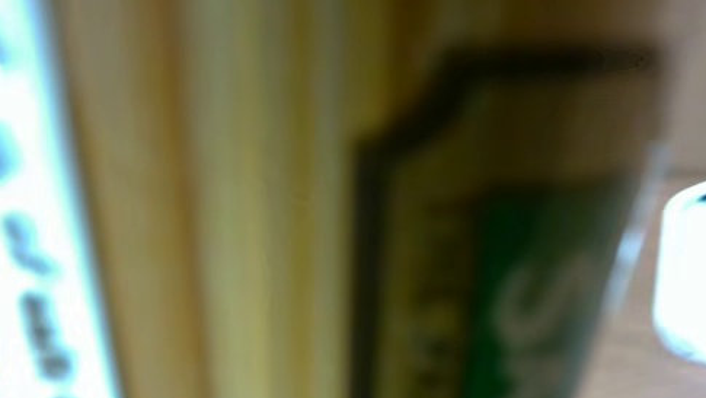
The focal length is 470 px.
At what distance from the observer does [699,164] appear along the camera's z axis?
1.413 feet

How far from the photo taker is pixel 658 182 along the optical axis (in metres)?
0.44

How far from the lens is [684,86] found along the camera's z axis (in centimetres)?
39.8

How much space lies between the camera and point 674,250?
38.6 centimetres

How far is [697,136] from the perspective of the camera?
1.409ft

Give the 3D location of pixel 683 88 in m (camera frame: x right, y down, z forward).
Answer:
(0.261, -0.088, 0.400)

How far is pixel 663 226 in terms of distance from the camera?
430 millimetres

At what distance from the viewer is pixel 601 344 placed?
1.483 ft

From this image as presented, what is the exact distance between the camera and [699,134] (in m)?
0.43

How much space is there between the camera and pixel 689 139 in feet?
1.43
